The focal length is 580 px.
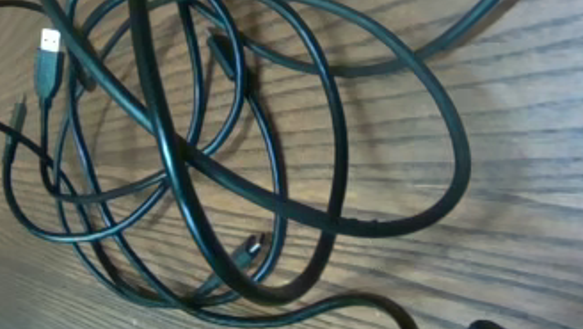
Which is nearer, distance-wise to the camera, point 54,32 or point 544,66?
point 544,66

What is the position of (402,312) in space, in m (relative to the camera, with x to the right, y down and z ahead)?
(0.038, 0.052, 0.216)

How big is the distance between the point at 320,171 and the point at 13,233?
0.892ft

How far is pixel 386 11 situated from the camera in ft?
0.707

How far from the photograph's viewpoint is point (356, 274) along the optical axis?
0.228 metres

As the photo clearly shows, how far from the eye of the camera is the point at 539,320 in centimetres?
19.1

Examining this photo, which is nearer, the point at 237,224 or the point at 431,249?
the point at 431,249

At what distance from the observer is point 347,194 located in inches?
8.98

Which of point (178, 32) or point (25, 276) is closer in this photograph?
point (178, 32)

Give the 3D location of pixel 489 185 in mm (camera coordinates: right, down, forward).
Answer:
(61, 6, 198)

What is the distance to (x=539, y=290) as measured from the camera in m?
0.191

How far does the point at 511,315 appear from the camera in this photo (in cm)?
19.6

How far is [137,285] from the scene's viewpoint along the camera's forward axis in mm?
308

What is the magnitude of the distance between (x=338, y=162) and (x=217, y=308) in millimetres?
105

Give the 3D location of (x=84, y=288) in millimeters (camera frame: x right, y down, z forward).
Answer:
(-127, 77, 341)

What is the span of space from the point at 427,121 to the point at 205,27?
4.60 inches

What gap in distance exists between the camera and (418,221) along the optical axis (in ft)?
0.589

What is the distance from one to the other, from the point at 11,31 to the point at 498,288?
358mm

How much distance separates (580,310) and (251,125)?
0.135m

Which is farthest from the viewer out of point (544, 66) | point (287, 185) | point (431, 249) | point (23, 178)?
point (23, 178)

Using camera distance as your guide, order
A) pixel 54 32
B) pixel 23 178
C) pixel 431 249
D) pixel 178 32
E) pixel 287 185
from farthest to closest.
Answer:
1. pixel 23 178
2. pixel 54 32
3. pixel 178 32
4. pixel 287 185
5. pixel 431 249

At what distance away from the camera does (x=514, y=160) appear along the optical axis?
193mm

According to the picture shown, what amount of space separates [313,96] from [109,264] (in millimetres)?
165
